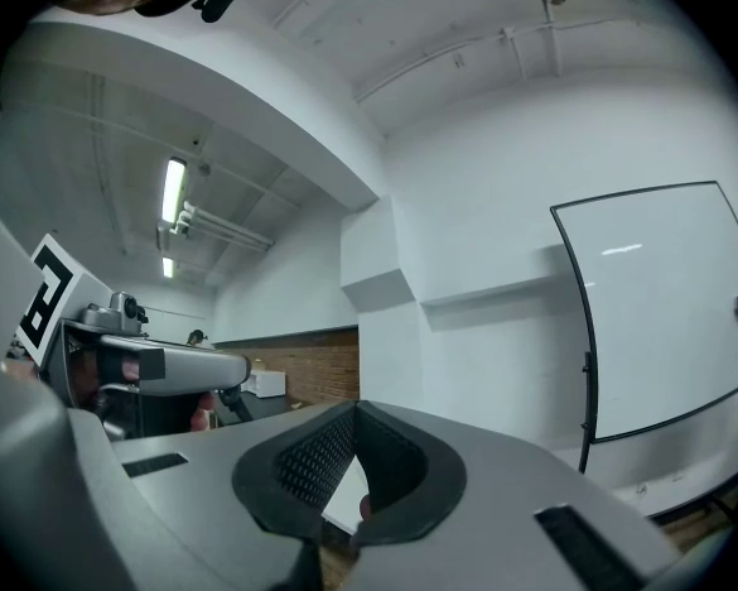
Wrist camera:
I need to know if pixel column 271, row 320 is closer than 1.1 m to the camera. No
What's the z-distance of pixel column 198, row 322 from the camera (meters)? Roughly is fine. Roughly 4.15 m from the viewpoint.
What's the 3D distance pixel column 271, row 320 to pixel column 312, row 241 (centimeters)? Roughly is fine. Around 103 cm.
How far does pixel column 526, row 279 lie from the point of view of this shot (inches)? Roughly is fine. The depth is 28 in.
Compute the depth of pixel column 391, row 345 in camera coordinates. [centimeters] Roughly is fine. Maybe 101 cm.
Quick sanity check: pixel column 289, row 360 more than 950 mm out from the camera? Yes
